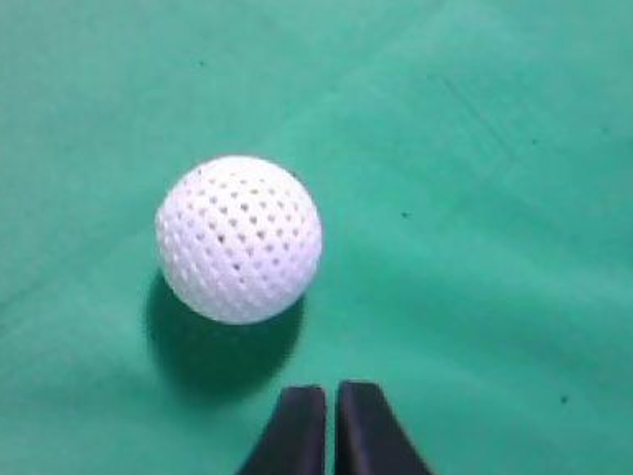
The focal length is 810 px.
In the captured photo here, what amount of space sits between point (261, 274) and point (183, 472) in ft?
0.215

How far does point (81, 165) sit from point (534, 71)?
12.5 centimetres

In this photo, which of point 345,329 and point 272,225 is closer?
point 272,225

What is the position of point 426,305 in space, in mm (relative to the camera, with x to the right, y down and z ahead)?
(29, 18, 214)

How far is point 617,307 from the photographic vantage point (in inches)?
8.45

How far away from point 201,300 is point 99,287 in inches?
1.86

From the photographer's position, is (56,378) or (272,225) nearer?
(272,225)

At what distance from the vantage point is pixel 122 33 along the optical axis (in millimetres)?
220

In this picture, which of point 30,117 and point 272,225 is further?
point 30,117

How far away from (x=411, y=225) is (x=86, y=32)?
0.334 ft

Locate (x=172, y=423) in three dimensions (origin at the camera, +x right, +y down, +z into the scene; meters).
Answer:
(-0.037, 0.048, 0.210)

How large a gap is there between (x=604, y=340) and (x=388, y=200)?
68 mm

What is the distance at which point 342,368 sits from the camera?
0.695 feet

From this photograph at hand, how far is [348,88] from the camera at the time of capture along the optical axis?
220 mm

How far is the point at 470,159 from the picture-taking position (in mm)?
218

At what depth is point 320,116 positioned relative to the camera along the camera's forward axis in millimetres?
219

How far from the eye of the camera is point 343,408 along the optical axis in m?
0.105

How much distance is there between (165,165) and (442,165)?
0.074 m

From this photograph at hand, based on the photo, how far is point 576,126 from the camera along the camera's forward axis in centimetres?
22.0

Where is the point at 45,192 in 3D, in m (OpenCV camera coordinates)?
(-0.072, -0.012, 0.215)

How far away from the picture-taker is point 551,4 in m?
0.223
